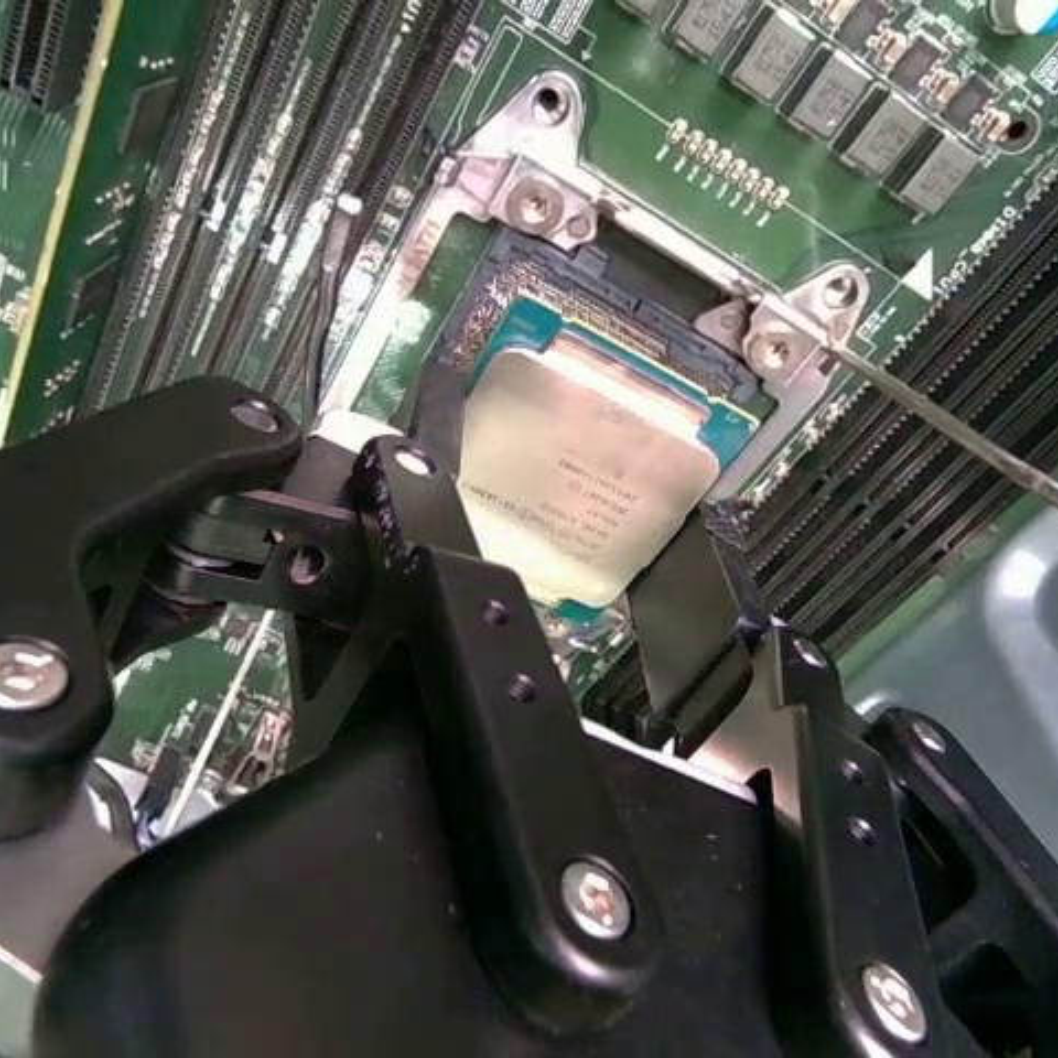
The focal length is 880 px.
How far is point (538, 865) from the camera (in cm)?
6.1
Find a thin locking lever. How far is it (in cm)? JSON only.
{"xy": [995, 452], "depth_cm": 10.6}
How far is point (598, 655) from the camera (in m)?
0.193
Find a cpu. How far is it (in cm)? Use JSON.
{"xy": [580, 472], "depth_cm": 14.4}
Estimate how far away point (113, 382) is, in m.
0.156
